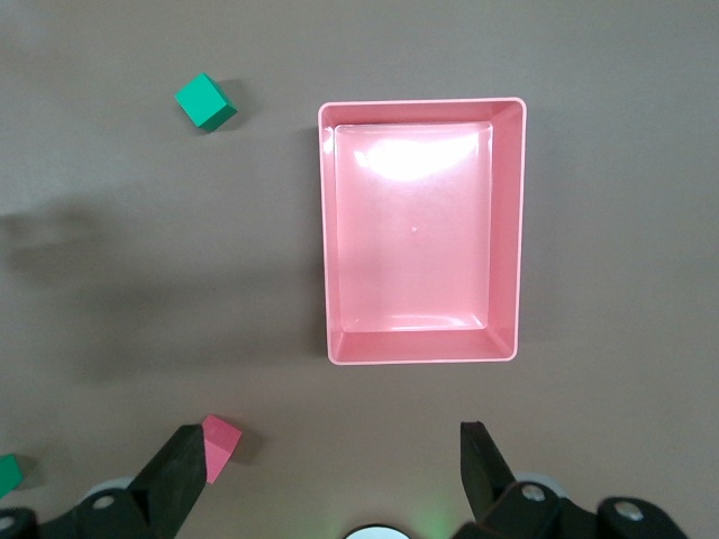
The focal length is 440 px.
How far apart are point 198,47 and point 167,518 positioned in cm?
61.3

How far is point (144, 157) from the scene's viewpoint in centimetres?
61.0

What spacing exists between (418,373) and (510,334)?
0.163 m

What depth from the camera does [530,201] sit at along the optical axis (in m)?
0.613

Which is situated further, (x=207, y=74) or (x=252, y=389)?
(x=252, y=389)

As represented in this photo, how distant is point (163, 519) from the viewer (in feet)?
0.392

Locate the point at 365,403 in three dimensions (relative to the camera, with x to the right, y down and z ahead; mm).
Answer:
(5, 206, 677)

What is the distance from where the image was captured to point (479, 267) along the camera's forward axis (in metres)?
0.633

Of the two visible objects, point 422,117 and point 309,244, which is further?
point 309,244

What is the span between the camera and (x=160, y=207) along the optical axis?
2.043ft

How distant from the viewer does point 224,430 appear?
672 mm

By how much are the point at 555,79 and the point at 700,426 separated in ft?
1.894

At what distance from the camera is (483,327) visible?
65.0cm

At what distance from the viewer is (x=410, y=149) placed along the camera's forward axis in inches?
23.69

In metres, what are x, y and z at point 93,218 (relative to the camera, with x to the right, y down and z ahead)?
(-0.391, -0.077, 0.628)

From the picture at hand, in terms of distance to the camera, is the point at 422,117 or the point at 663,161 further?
the point at 663,161

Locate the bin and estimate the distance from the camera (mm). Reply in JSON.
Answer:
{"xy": [420, 241], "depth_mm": 628}

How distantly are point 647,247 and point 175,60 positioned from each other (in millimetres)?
712
